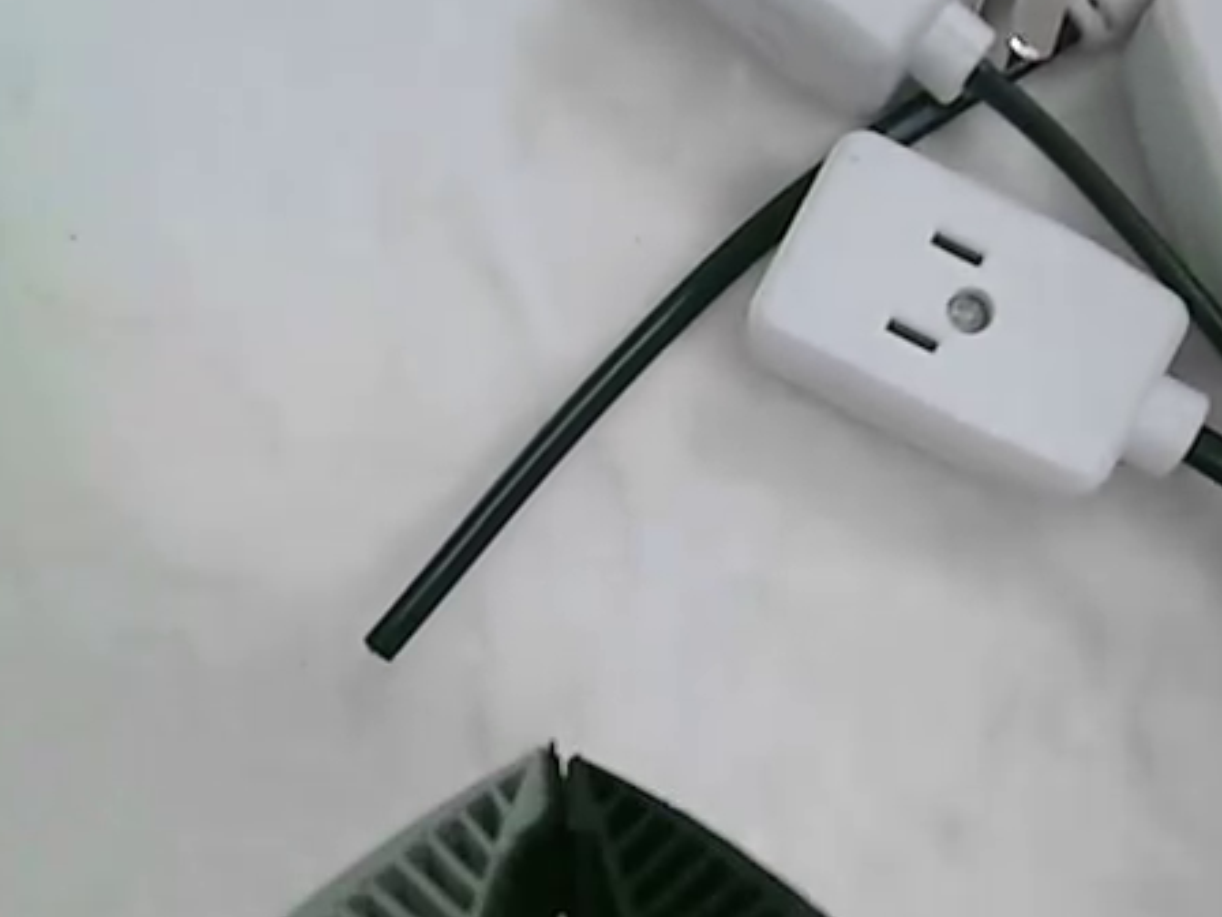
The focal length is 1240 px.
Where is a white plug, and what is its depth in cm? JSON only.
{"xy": [942, 309], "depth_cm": 14.3}
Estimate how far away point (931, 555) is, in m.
0.155
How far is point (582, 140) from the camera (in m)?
0.159
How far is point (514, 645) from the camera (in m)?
0.163
